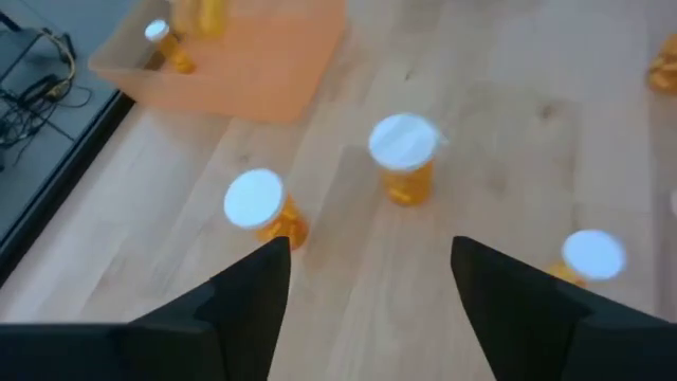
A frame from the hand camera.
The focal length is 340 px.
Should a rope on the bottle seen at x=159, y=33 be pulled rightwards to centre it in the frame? yes
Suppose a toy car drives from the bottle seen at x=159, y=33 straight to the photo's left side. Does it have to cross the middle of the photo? no
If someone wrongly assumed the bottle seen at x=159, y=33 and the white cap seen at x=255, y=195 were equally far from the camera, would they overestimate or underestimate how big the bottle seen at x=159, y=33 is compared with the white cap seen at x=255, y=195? underestimate
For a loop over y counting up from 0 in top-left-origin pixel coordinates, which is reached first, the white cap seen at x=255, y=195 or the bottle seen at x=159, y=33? the bottle
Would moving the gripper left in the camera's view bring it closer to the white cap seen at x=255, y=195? yes
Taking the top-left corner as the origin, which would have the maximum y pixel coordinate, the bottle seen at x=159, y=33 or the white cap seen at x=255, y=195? the white cap
